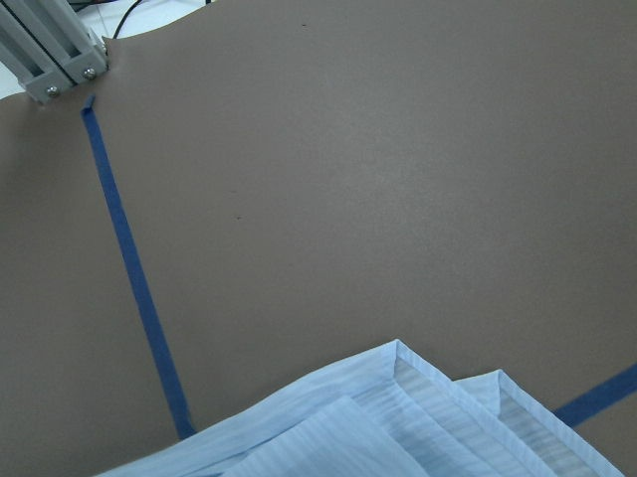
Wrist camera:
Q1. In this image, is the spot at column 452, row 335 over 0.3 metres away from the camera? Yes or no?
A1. No.

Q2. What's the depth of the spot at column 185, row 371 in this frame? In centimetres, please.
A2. Maybe 25.9 centimetres.

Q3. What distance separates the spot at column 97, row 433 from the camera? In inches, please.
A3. Close to 9.9 inches.

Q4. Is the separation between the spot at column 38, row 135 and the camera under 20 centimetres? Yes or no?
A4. No.

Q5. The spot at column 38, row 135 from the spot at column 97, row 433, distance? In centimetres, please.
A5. Looks like 24.4 centimetres.

